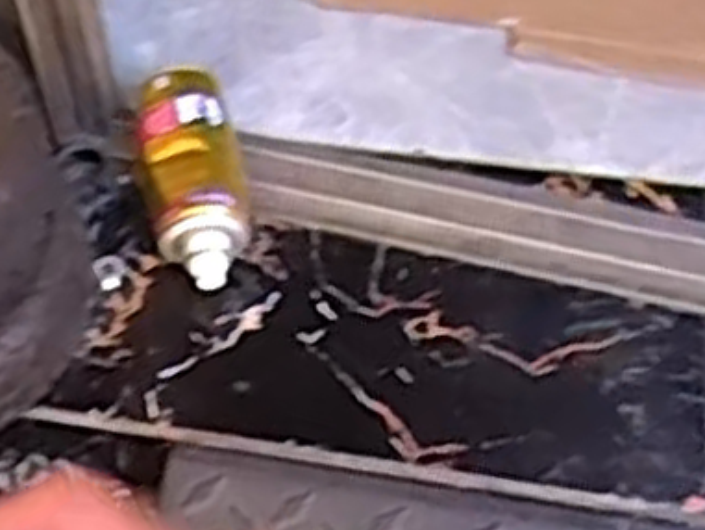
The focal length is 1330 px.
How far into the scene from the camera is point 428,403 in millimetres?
892

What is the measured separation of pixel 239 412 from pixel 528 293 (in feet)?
0.723

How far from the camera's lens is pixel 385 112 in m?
1.054

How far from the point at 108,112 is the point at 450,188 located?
10.68 inches

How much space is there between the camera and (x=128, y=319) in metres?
0.942

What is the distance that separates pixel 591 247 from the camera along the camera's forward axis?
0.969m

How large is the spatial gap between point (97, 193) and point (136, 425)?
0.196 m

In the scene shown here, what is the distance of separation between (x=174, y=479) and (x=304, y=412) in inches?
3.75

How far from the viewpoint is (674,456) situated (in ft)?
2.834

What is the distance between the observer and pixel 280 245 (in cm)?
96.9

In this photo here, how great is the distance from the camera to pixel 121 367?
91.6 centimetres

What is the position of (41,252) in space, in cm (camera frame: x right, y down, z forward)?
(-20.4, -0.7, 86.2)

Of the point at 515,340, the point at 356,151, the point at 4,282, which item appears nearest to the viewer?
the point at 4,282

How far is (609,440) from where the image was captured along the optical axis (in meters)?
0.870

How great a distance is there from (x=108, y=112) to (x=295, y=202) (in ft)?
0.553

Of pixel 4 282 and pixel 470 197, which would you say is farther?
pixel 470 197

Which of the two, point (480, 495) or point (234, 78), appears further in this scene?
point (234, 78)

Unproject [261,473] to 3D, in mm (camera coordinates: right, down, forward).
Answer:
(-59, 134, 868)

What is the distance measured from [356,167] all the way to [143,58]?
0.227 metres

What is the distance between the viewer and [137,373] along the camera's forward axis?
0.913 m

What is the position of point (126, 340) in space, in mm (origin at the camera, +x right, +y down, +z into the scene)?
(-158, 53, 932)

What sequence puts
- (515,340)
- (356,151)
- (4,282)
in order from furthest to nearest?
(356,151) → (515,340) → (4,282)

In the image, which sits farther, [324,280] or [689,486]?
[324,280]
